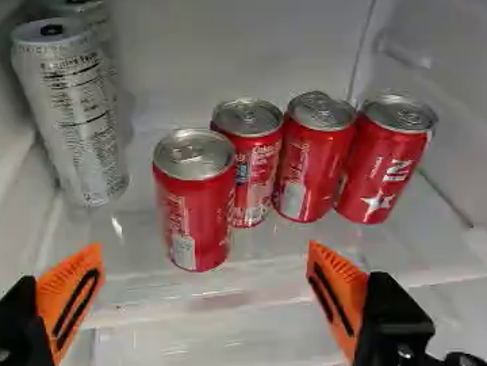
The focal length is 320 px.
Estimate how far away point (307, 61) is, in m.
0.404
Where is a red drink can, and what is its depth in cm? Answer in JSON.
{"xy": [194, 160], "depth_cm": 20.8}
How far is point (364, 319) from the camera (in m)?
0.122
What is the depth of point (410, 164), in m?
0.250
